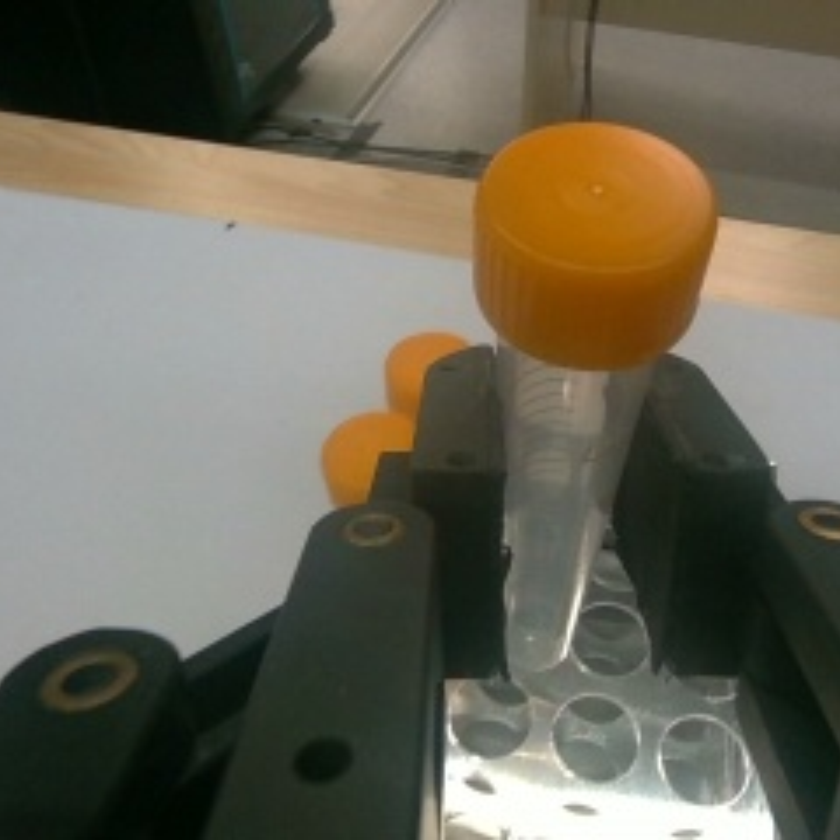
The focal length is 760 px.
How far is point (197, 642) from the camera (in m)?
0.254
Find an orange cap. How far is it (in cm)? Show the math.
Location: (376, 432)
Edges: (329, 489), (393, 414)
Span in the image = sqrt((393 - 329)^2 + (489 - 414)^2) = 99 px
True span: about 1.8 cm
Depth = focal length * true span / span in the image = 760 * 1.8 / 99 = 13.8 cm
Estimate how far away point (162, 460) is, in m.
0.302
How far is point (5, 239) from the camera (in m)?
0.390
